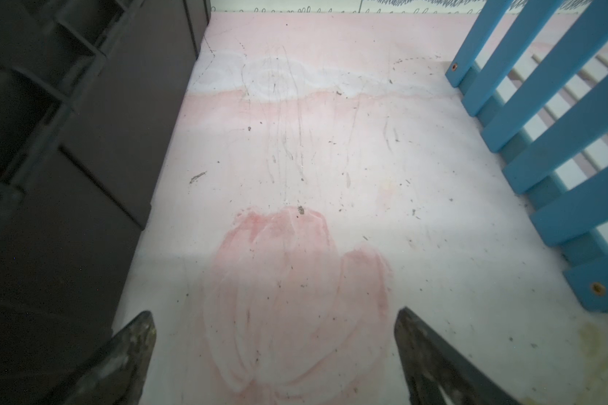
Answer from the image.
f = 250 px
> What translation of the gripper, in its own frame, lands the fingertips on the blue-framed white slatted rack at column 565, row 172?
right 18.5 cm, up 2.5 cm, forward 8.1 cm
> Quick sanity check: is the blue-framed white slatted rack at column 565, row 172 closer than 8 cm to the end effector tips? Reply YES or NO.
NO
